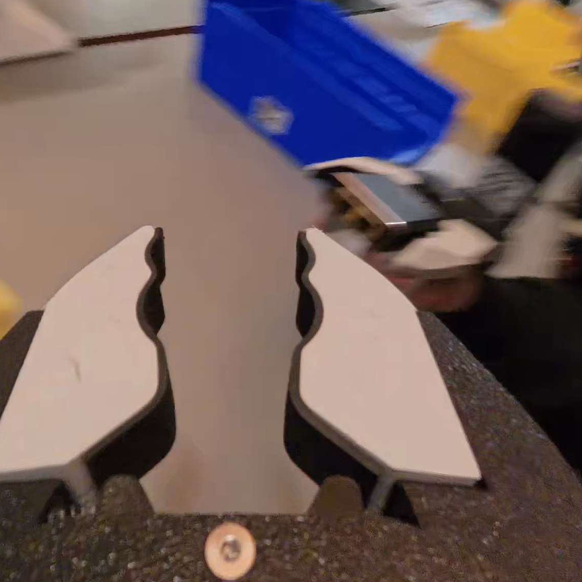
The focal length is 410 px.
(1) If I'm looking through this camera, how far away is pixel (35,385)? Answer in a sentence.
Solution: It's roughly 6.9 centimetres from the lens.
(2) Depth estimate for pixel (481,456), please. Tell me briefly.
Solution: Maybe 7.0 centimetres.
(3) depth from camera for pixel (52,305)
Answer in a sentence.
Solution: The depth is 8.6 centimetres.
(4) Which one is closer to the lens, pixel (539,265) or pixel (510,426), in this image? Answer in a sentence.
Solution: Pixel (510,426) is nearer the lens.
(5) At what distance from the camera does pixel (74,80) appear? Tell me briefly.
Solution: Depth: 41.2 centimetres.
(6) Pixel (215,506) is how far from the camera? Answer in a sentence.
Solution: Pixel (215,506) sits about 24.3 centimetres away.
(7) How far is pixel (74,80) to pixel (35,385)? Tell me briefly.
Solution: 46.7 centimetres or so.
